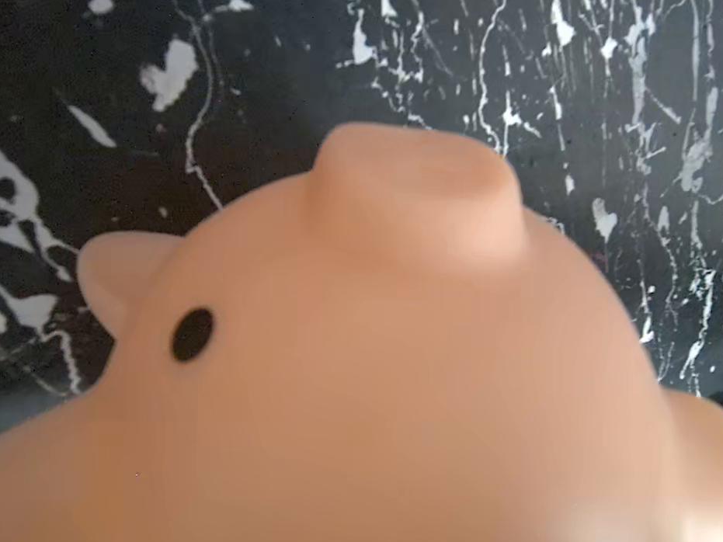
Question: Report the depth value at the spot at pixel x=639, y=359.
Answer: around 3 inches

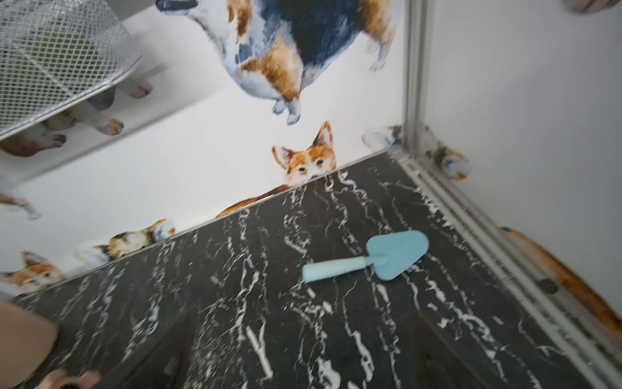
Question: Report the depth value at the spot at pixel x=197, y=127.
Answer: around 17 inches

